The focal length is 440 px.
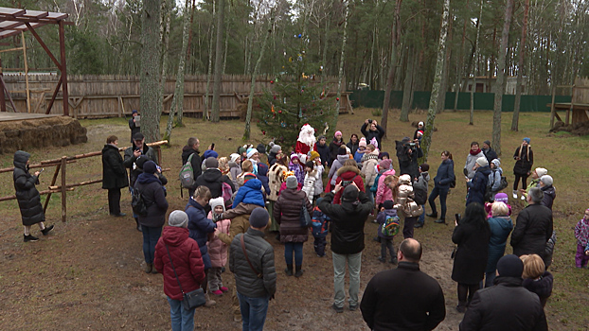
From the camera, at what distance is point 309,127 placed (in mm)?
12039

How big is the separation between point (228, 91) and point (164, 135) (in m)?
10.8

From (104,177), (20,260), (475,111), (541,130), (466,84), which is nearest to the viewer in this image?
(20,260)

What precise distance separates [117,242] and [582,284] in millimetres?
8186

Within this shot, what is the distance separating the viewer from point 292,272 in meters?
7.37

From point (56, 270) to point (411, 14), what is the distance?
27.0 m

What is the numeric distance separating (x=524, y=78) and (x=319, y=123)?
48.8m

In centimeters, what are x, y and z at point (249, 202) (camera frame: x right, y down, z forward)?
(-63, 52, 612)

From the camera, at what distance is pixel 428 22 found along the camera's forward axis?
29578 millimetres

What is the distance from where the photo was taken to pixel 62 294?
6125mm

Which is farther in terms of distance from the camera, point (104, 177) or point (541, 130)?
point (541, 130)

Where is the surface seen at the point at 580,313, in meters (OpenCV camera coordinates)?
(4.27, 2.22, 6.57)

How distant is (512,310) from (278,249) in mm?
5276

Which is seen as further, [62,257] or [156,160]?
[156,160]

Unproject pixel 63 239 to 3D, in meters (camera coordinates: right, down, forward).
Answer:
(-4.17, 1.34, 7.95)

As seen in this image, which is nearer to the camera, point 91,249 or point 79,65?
point 91,249

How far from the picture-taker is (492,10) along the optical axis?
34.9m

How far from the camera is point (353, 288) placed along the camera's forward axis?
6.29m

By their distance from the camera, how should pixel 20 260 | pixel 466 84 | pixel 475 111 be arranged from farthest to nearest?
pixel 466 84 → pixel 475 111 → pixel 20 260

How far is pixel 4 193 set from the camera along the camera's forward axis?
11.4 metres

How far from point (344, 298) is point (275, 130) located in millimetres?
7815

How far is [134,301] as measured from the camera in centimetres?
605

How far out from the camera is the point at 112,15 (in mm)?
56656
